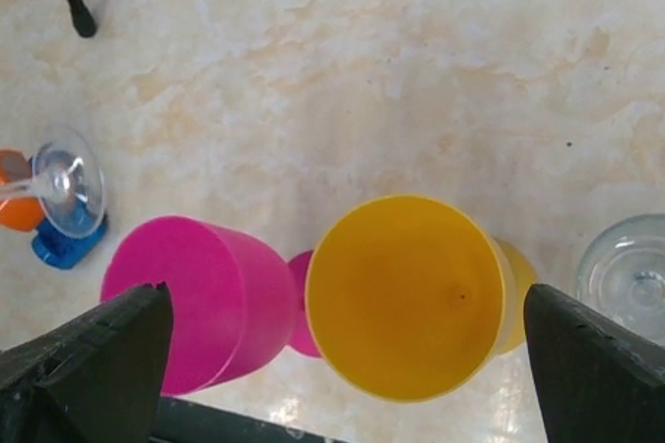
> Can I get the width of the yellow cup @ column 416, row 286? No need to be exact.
approximately 8 centimeters
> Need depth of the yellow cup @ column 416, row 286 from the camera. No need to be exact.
approximately 29 centimeters
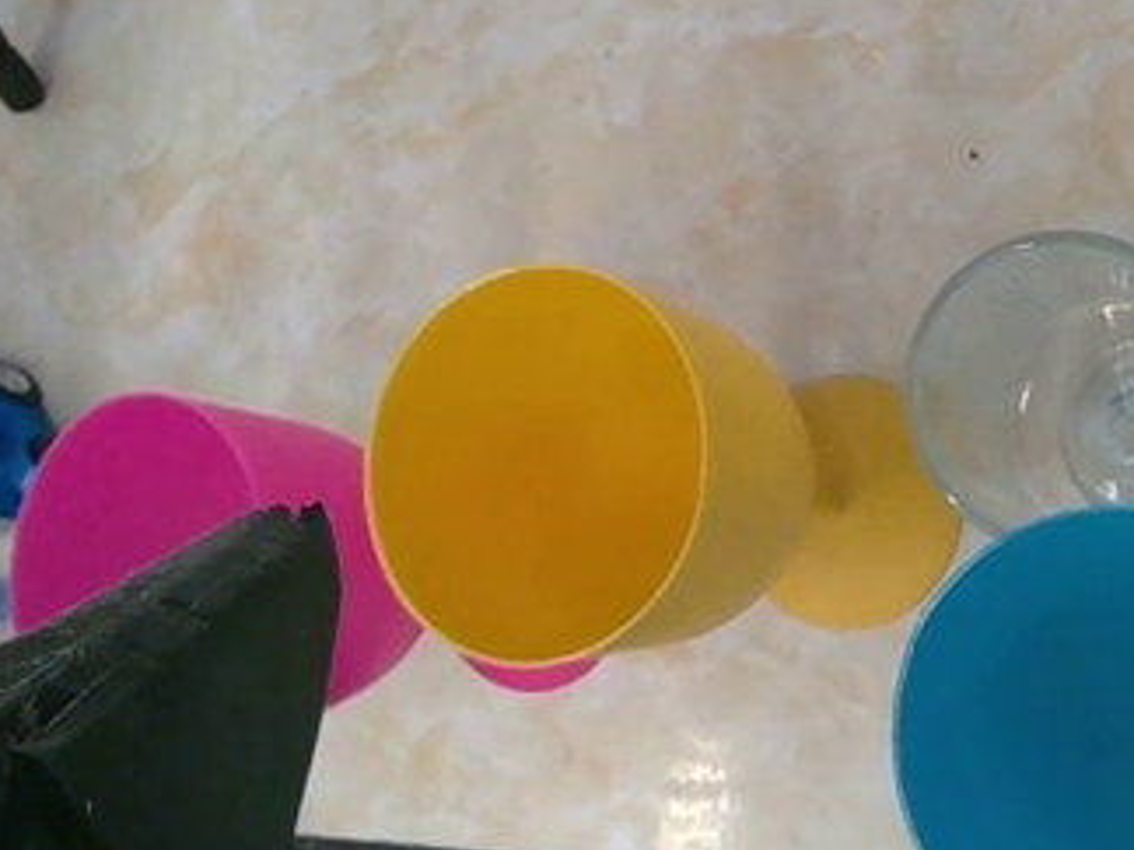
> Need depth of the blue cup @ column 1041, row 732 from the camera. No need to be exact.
approximately 27 centimeters
